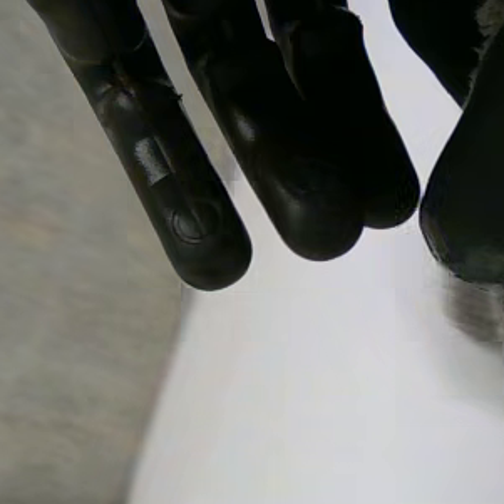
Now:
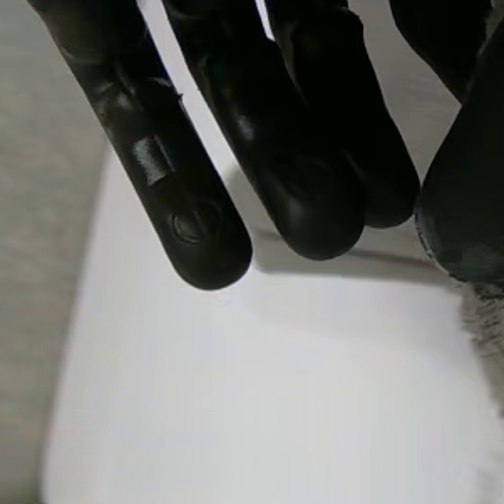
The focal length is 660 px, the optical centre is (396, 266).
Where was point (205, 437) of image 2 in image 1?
out of view
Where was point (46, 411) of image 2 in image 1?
[142, 424]
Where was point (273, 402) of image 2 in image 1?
[427, 501]
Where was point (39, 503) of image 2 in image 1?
out of view
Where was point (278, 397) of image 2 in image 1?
[436, 497]
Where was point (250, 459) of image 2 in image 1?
out of view
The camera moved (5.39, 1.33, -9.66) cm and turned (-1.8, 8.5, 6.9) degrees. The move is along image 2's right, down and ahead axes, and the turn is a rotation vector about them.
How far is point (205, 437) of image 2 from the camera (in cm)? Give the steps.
Same point in image 1: out of view, so can't triangulate
Estimated depth ~ 44.0 cm
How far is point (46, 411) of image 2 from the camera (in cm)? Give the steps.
Same point in image 1: (142, 424)
Lens distortion: small
Corrected for the turn = (142, 424) rotated by (1.8, -8.5, -6.9) degrees = (46, 450)
Shift in y = 450 - 411 = 39 px
Pixels from centre = 450 - 266 = 184 px
Depth = (focal length * move down - pixels from centre * move ahead) / shift = (660 * 1.33 - 184 * (-9.66)) / 39 = (877.8 - (-1777.44)) / 39 = 2655.24 / 39 = 68.1 cm
